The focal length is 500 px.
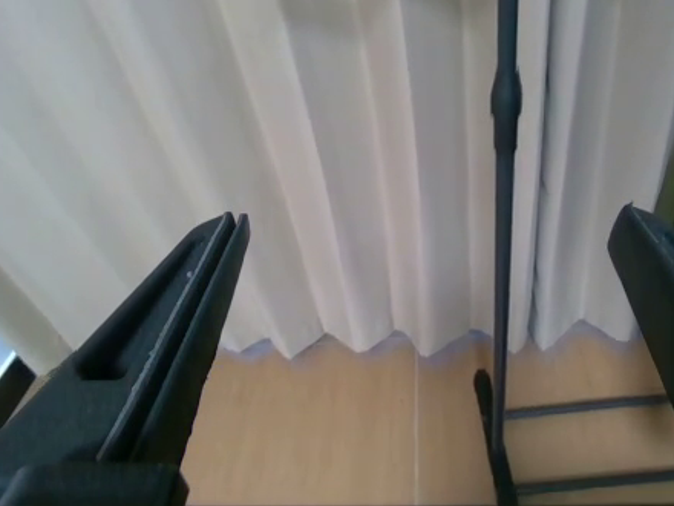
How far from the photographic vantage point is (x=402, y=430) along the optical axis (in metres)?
1.109

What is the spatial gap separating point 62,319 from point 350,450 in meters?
0.844

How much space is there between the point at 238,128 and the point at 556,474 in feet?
3.016

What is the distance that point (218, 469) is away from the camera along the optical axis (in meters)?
1.151

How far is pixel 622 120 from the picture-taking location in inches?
31.11

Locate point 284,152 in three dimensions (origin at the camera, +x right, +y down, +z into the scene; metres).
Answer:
(-0.092, -0.185, 0.920)

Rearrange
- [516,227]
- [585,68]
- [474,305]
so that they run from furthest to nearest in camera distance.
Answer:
[474,305]
[516,227]
[585,68]

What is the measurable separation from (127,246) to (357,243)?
504 millimetres

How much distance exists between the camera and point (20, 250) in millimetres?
1196

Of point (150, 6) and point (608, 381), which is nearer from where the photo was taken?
point (150, 6)

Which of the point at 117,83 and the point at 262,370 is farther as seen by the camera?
the point at 262,370

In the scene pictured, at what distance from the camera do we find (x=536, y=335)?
113.4cm

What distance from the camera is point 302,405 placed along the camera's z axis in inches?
47.85

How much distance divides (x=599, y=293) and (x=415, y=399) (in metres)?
0.488

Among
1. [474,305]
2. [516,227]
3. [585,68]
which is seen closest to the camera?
[585,68]

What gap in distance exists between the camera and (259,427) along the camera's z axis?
1.203 m

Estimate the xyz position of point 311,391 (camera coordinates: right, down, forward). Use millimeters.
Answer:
(-56, 341, 1237)

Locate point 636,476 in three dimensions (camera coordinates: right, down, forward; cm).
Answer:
(59.8, 44.6, 92.0)

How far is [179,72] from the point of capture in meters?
0.815

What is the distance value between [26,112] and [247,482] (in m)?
0.848

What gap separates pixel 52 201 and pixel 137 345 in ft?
3.696

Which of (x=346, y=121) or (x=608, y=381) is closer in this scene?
(x=346, y=121)

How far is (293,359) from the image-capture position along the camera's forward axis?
4.317 feet
